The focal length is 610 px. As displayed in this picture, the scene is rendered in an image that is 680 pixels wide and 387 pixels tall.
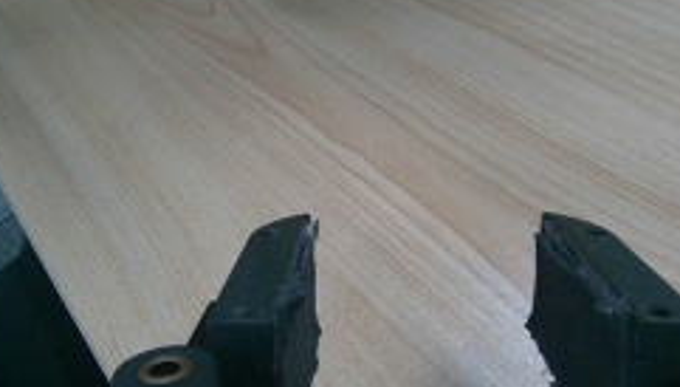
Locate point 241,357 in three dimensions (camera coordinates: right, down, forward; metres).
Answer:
(-0.012, 0.020, 0.073)

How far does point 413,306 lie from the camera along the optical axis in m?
0.150

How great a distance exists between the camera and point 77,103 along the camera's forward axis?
240 mm

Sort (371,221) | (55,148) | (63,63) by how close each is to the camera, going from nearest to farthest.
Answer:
(371,221)
(55,148)
(63,63)

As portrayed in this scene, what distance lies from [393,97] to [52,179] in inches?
4.70

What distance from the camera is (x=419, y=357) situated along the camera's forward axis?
141 mm

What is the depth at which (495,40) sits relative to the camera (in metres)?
0.208

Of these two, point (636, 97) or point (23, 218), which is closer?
point (636, 97)

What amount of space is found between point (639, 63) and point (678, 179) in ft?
0.153

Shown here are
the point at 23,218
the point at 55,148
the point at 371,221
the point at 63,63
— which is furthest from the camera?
the point at 63,63

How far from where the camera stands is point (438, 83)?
20.0 cm

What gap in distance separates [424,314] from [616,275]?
2.84 inches

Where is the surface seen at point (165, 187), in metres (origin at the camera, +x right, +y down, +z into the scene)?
(-0.055, -0.002, 0.199)

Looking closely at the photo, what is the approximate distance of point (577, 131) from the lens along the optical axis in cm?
17.4

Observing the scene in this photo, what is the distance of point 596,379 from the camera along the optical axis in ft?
0.258

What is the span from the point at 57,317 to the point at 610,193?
223mm

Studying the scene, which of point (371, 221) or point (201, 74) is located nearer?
point (371, 221)

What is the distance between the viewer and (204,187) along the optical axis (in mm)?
195

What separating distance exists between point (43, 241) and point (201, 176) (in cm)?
5.3

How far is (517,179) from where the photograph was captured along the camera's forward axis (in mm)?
168

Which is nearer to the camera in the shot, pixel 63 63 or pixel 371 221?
pixel 371 221

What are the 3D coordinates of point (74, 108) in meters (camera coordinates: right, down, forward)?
(-0.099, -0.032, 0.237)

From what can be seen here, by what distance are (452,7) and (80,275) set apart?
155mm
